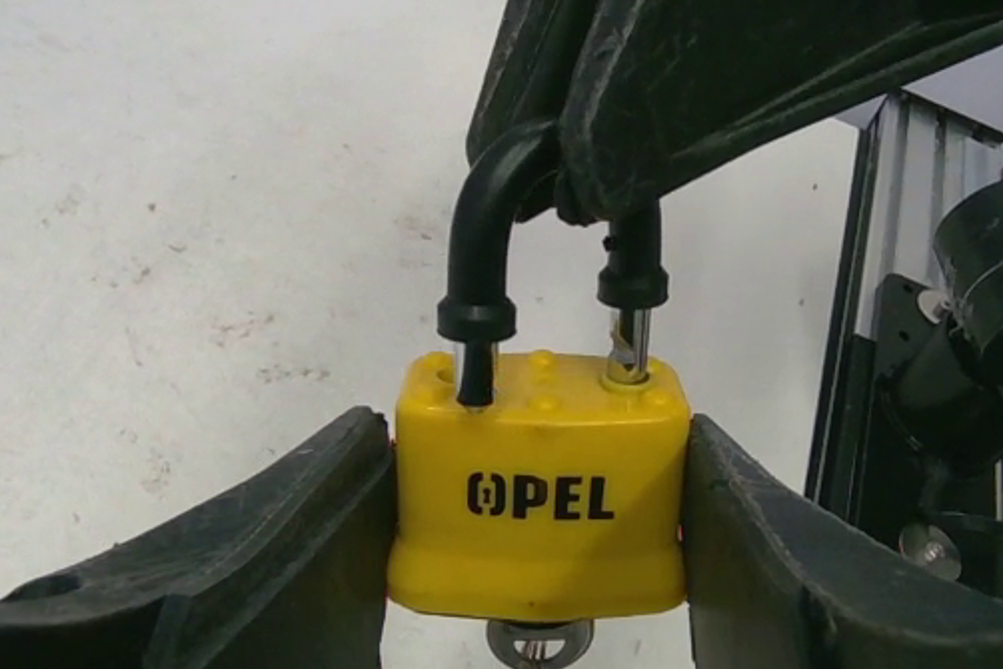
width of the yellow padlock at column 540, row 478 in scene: 41mm
